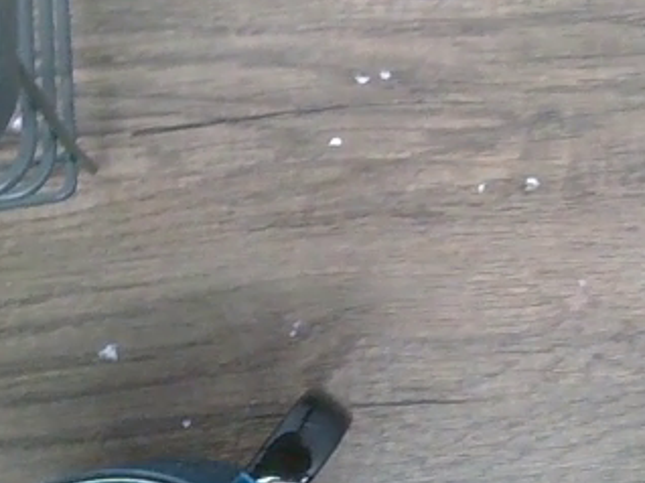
depth at the point at <136, 17>: 293 millimeters
depth at the point at <106, 331>: 272 millimeters
depth at the point at <461, 65>: 285 millimeters
